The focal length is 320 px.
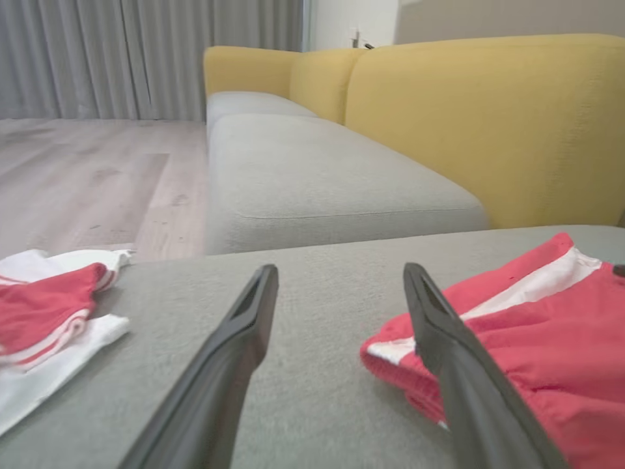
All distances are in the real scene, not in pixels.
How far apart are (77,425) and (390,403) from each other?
0.16m

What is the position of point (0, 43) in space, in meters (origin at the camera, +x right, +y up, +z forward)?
(-2.496, 1.535, 2.644)

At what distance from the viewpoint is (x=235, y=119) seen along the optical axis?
4.003 ft

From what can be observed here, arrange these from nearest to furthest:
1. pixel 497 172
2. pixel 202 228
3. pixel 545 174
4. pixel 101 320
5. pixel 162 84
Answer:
pixel 101 320 → pixel 545 174 → pixel 497 172 → pixel 202 228 → pixel 162 84

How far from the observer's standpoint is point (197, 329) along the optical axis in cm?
22.4

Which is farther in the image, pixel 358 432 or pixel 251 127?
pixel 251 127

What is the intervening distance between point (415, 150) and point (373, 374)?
36.19 inches

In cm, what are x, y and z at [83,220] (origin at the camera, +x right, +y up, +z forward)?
(-83.5, 5.0, 121.4)

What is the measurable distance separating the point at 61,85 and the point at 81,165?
1.69 m

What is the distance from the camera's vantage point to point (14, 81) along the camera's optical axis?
2.77 metres

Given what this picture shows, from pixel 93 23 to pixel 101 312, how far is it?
3514 mm

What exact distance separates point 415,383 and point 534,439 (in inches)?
4.54

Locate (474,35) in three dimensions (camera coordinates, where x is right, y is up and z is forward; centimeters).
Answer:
(59.1, 73.0, 112.9)

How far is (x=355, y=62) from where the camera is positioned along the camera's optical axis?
4.758 ft

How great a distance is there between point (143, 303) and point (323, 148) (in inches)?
25.42

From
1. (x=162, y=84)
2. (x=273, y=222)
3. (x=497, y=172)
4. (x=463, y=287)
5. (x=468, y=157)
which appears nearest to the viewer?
(x=463, y=287)

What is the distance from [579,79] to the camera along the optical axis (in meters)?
0.53

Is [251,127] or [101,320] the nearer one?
[101,320]

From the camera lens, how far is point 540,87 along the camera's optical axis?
592mm

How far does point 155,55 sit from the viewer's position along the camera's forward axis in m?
2.97

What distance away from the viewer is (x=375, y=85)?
4.061ft

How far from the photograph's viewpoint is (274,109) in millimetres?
1660
